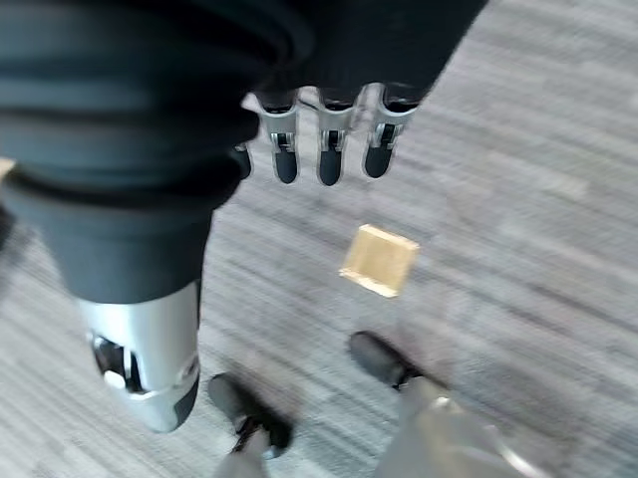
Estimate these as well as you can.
[request] closest to cam between the spot at (616,435) and the spot at (411,46)?
[reply] The spot at (411,46) is the nearer one.
[request] Which one is farther, camera-wise: the spot at (387,105) or the spot at (564,373)?
[reply] The spot at (564,373), it's more distant.
[request] Tell me the distance from the viewpoint to the spot at (580,296).
[reply] Estimated at 0.517 m.
